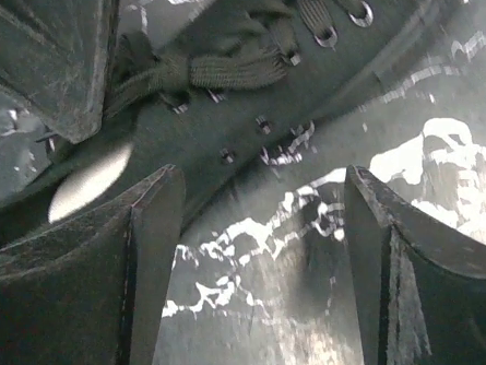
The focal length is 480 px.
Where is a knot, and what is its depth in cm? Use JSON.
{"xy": [170, 71], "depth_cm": 18.7}
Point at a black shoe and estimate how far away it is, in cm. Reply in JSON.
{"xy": [306, 38], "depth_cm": 19.2}
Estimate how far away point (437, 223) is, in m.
0.092
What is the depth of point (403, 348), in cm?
8.0
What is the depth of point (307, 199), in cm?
22.4
